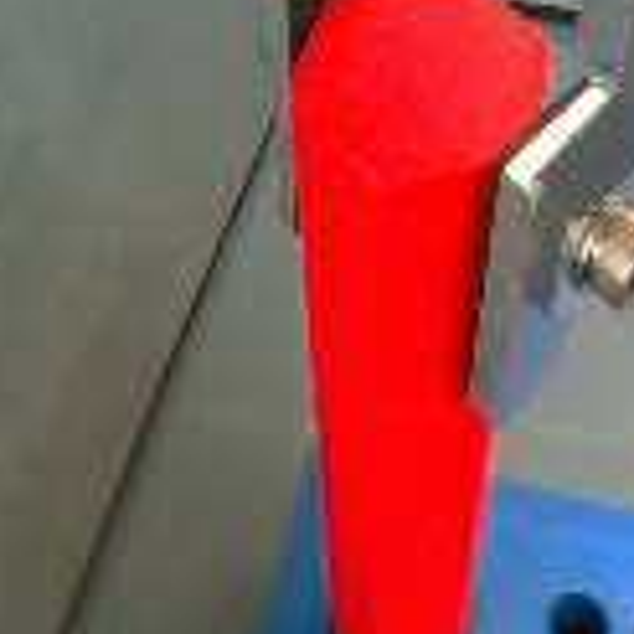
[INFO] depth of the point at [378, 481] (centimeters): 15.4
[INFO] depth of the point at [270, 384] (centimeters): 36.7
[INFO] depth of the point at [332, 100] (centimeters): 12.4
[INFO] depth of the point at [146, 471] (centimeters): 34.5
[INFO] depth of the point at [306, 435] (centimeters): 34.9
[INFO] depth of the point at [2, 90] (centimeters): 34.8
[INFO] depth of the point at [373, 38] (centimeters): 12.9
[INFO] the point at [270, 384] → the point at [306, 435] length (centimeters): 2.9
